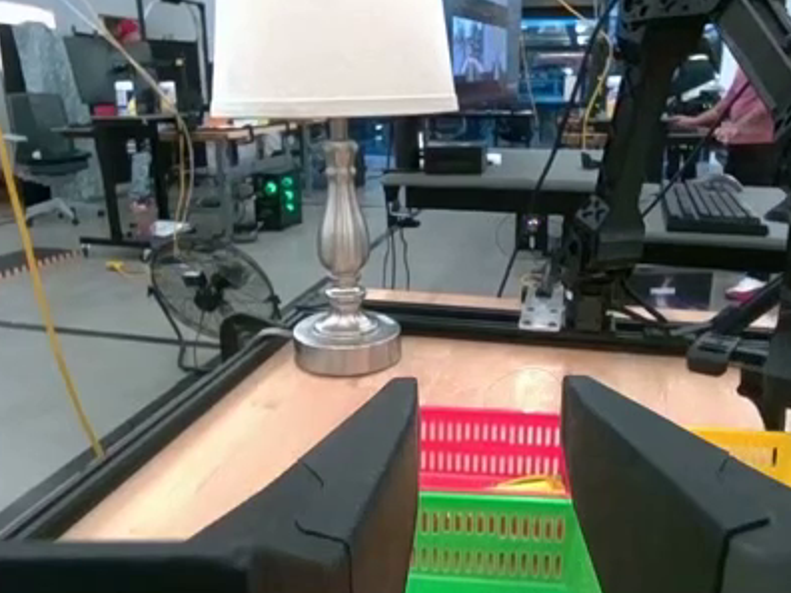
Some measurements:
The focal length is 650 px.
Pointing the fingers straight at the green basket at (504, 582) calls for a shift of 40 mm right and 256 mm down.
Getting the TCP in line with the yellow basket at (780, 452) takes 245 mm right and 215 mm down.
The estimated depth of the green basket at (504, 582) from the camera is 402 mm.
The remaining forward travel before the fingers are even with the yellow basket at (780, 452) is 298 mm.
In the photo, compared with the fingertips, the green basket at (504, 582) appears lower.
